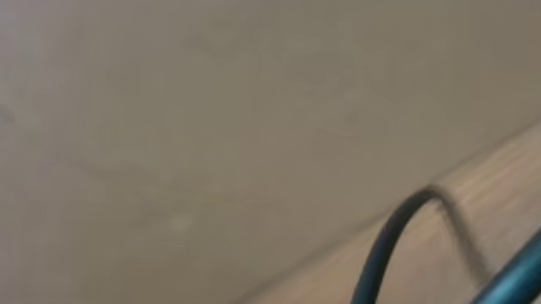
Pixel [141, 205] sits 481 mm from the camera.
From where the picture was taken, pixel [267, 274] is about 534 mm away.
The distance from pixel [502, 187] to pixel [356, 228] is 137 mm.
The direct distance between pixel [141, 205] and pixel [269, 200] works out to 103 mm.
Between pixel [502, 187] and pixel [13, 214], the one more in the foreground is pixel [502, 187].
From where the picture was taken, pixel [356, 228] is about 490 mm away.
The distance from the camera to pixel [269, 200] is 474 mm.
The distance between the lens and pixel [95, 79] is 408 mm.
